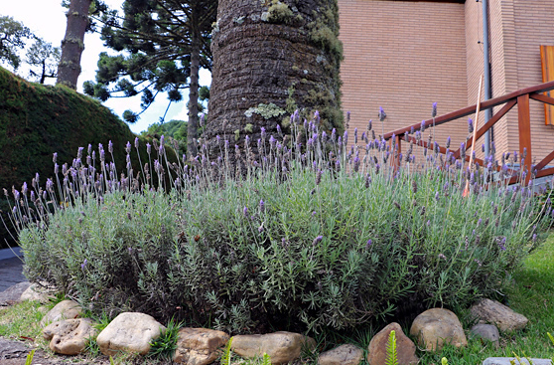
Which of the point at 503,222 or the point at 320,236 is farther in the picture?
the point at 503,222

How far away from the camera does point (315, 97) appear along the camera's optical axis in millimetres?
4218

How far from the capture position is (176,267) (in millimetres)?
2788

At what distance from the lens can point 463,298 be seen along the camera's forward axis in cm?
292

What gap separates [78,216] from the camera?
350 cm

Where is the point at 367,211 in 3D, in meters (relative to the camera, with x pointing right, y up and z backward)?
(0.53, -0.17, -2.59)

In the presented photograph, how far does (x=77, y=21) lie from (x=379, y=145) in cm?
994

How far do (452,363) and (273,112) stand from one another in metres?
2.50

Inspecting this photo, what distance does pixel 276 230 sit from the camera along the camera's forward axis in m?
2.61

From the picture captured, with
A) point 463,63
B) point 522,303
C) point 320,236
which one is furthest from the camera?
point 463,63

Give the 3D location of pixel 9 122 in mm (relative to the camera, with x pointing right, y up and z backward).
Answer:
(-4192, 933, -6829)

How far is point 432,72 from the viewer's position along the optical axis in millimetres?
12315

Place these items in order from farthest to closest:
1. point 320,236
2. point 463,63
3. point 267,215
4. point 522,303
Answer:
point 463,63, point 522,303, point 267,215, point 320,236

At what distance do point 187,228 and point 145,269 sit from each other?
0.42 metres

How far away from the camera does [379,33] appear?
12.4m

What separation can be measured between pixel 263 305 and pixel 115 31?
14.3 metres

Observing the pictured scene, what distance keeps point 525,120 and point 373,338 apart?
497cm

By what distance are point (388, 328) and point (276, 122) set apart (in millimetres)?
2137

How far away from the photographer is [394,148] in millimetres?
3685

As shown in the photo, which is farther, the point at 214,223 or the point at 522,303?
the point at 522,303

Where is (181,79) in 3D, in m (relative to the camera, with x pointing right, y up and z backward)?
(-3.38, 3.64, -15.47)

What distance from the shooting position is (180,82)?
1554cm

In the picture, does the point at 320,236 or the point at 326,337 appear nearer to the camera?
the point at 320,236
